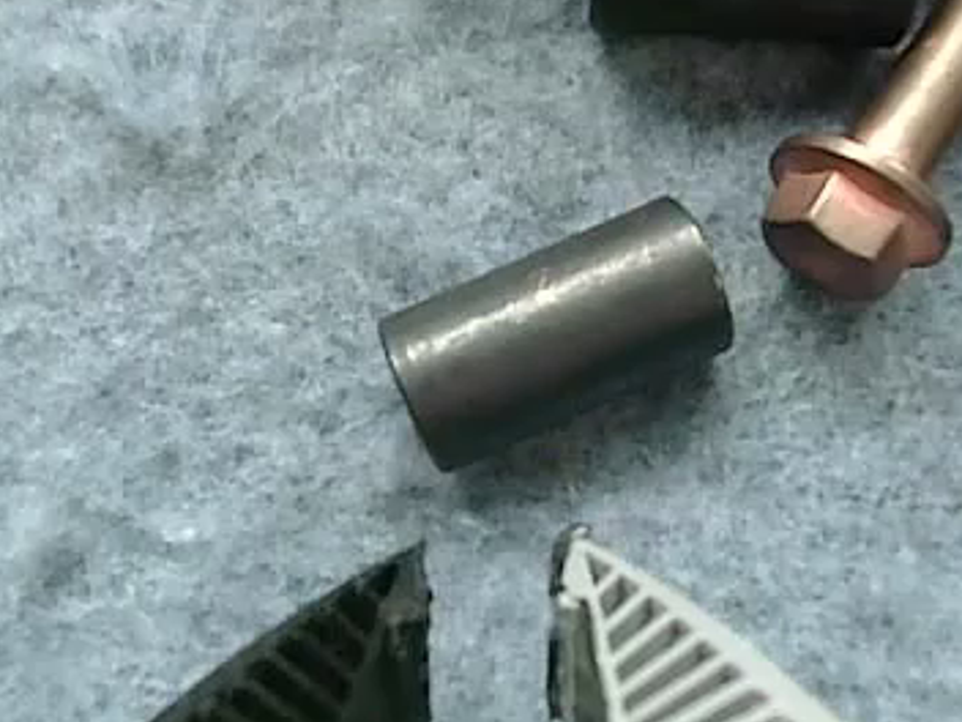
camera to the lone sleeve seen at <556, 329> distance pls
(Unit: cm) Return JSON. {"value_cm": 12.5}
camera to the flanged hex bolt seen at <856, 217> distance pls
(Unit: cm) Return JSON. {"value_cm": 12.4}
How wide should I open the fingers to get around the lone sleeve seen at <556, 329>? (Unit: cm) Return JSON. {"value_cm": 1.7}
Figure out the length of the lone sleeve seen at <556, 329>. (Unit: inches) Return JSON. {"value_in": 1.3}
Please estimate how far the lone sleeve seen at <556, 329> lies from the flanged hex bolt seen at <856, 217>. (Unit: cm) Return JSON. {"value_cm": 3.2}
